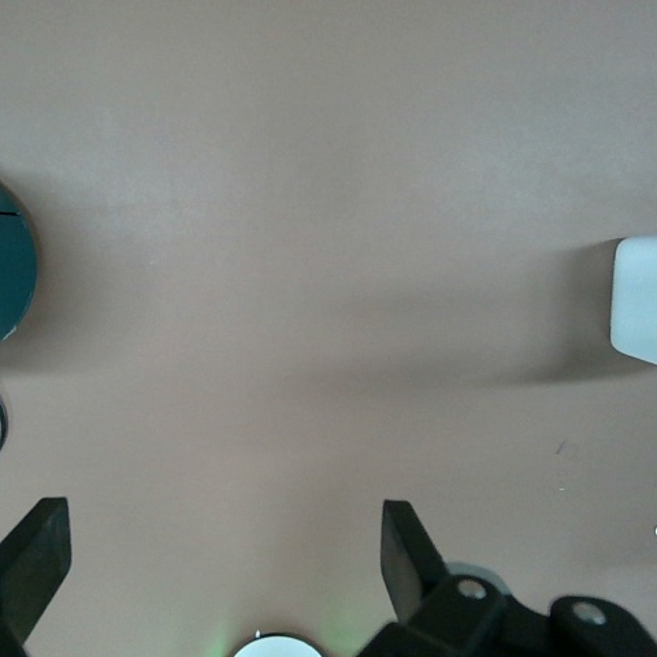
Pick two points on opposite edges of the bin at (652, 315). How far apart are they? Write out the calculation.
Physical span ≈ 14.0 cm
Edge pixels: (650, 236), (650, 363)
Span in the image = 363 − 236 = 127 px
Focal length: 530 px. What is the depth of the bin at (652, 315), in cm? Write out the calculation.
Distance = focal length × physical span / span in the image = 530 × 14.0 / 127 = 58.4 cm
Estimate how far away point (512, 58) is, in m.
0.600
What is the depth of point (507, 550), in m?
0.707
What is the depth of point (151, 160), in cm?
62.1
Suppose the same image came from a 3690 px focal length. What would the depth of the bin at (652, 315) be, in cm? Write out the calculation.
Distance = focal length × physical span / span in the image = 3690 × 14.0 / 127 = 406.8 cm
